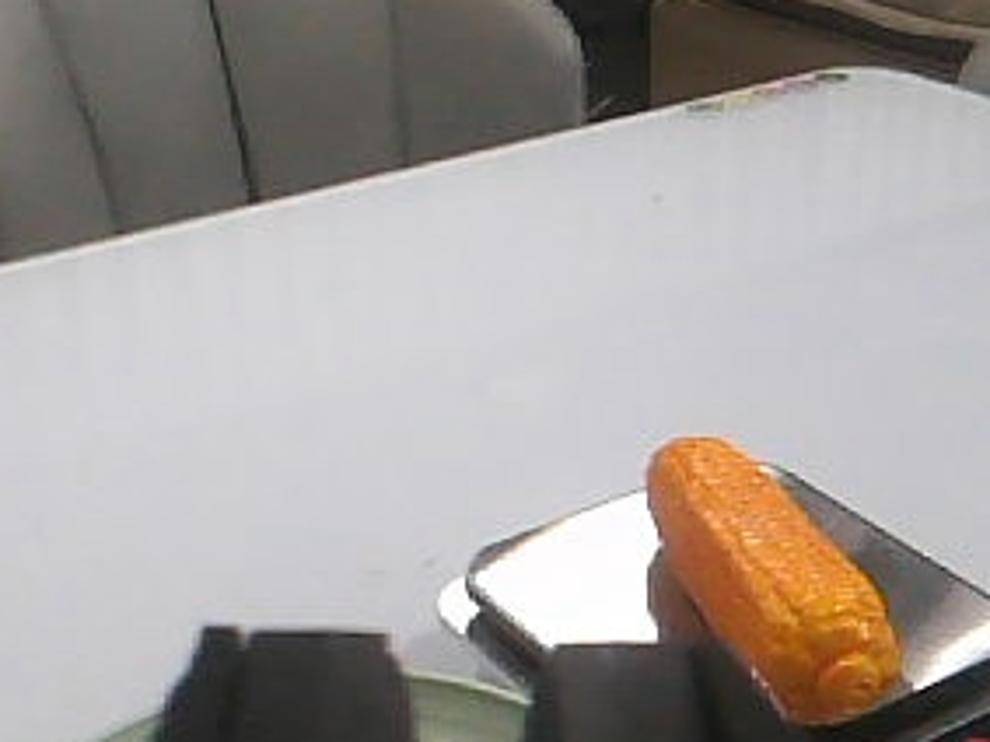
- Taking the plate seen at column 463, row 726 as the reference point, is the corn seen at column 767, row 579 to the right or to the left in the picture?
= right
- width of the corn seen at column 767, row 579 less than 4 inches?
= yes
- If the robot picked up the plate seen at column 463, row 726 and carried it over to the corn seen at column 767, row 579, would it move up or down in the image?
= up
